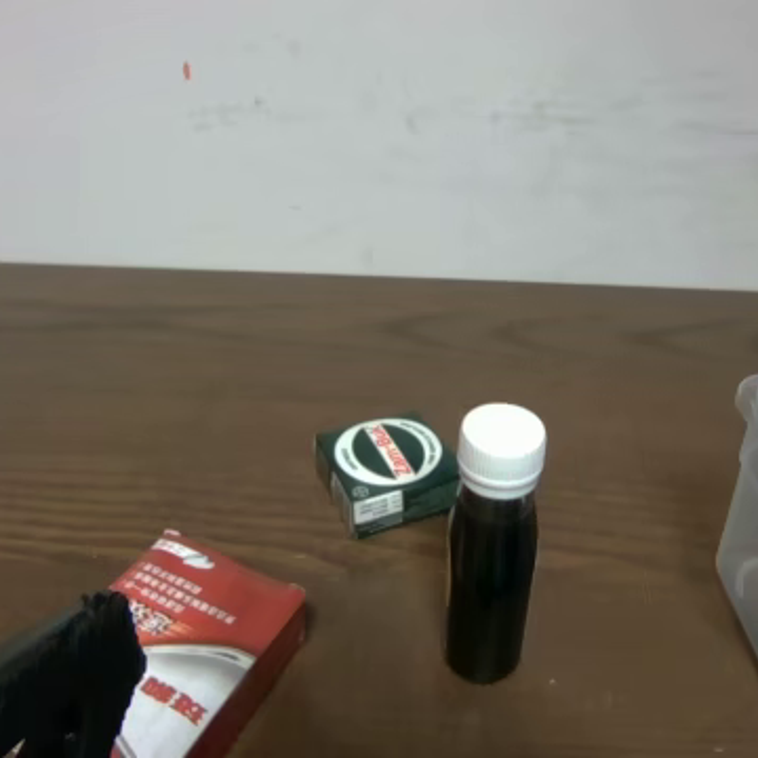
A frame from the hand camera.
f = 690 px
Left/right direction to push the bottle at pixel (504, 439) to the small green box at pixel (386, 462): left.
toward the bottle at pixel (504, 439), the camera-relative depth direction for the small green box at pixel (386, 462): closer
